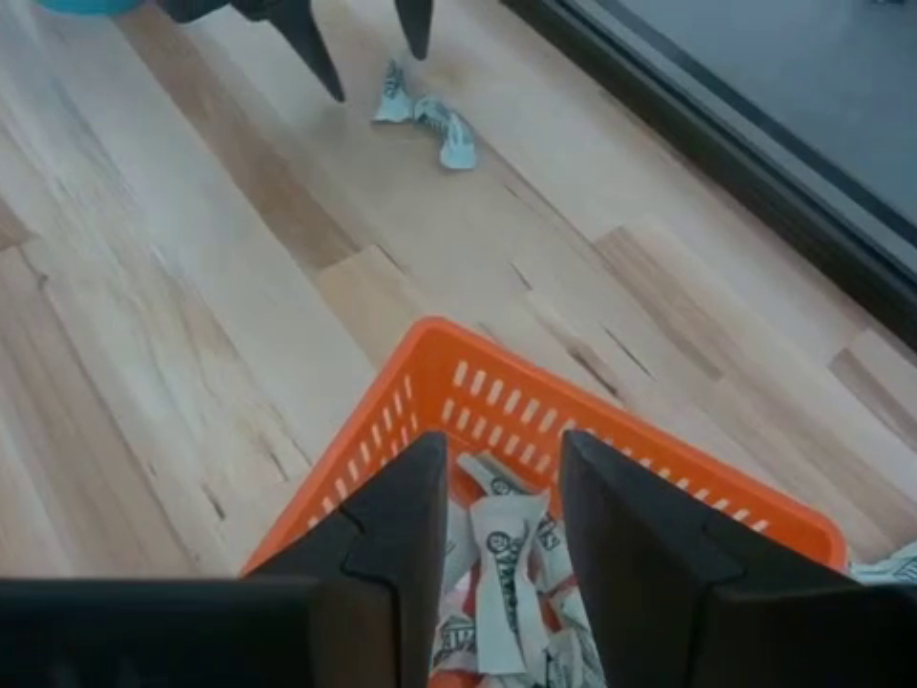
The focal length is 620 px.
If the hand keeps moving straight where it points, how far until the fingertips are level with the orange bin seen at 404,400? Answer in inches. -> 4.0 inches
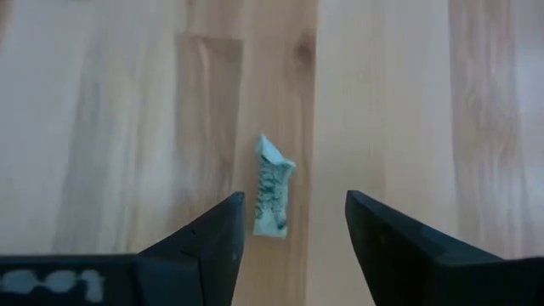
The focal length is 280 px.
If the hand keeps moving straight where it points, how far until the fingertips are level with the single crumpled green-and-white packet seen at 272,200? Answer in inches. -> 1.0 inches
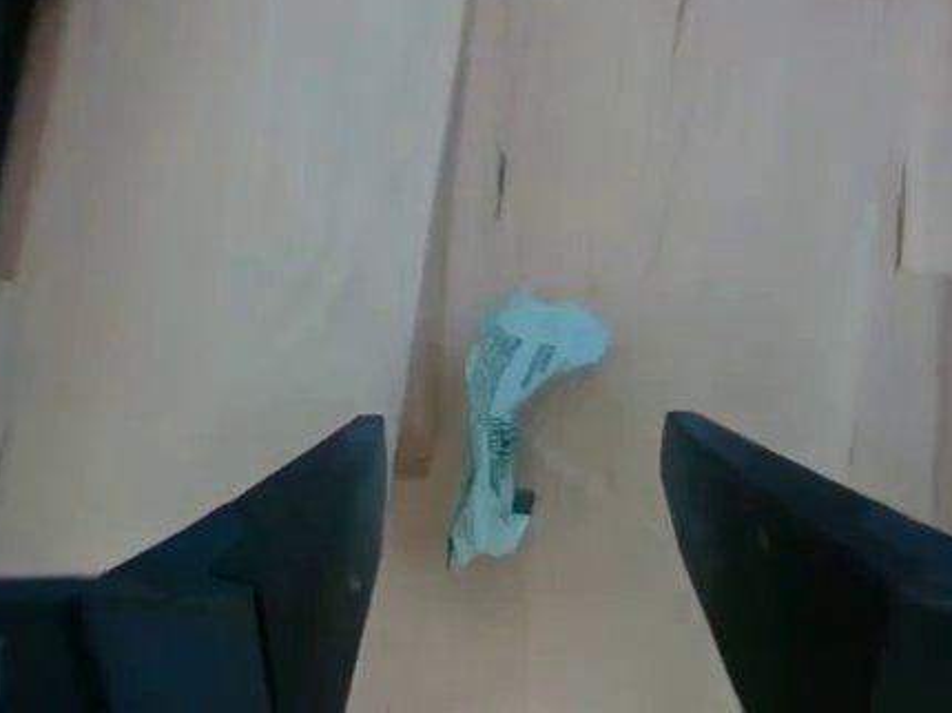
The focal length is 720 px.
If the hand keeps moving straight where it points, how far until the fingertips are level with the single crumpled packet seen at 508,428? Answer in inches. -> 0.9 inches
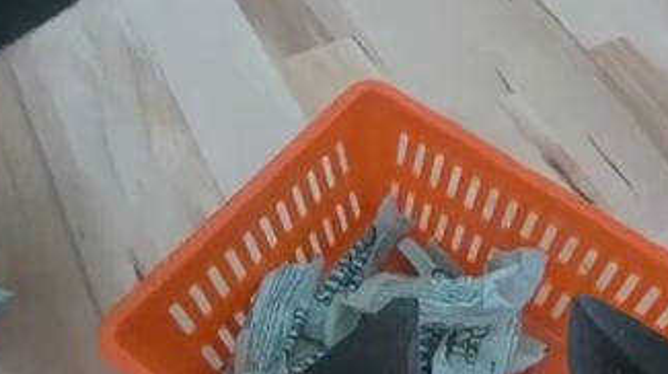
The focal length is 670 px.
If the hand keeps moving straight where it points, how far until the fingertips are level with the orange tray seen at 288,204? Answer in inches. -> 3.7 inches
